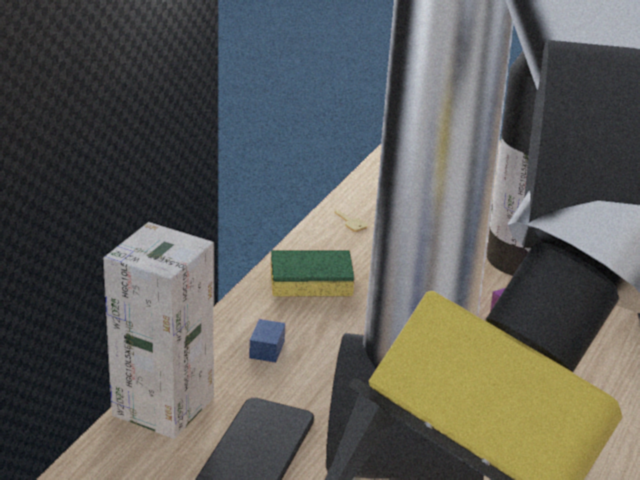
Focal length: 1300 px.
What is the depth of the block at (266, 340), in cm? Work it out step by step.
True span ~ 4.3 cm
Endpoints: (263, 360), (270, 321)
Span in pixels = sqrt((270 - 263)**2 + (360 - 321)**2) = 40 px
Distance from the camera = focal length * true span / span in pixels = 1300 * 4.3 / 40 = 139.8 cm
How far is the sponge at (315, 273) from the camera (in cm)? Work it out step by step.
True span ~ 8.9 cm
Endpoints: (271, 273), (353, 273)
Span in pixels = 353 - 271 = 82 px
Distance from the camera = focal length * true span / span in pixels = 1300 * 8.9 / 82 = 141.1 cm
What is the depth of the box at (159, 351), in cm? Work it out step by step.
True span ~ 19.4 cm
Endpoints: (159, 225), (159, 432)
Span in pixels = 432 - 225 = 207 px
Distance from the camera = focal length * true span / span in pixels = 1300 * 19.4 / 207 = 121.8 cm
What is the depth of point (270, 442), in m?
1.203
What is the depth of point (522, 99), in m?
1.377
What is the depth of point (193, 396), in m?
1.225
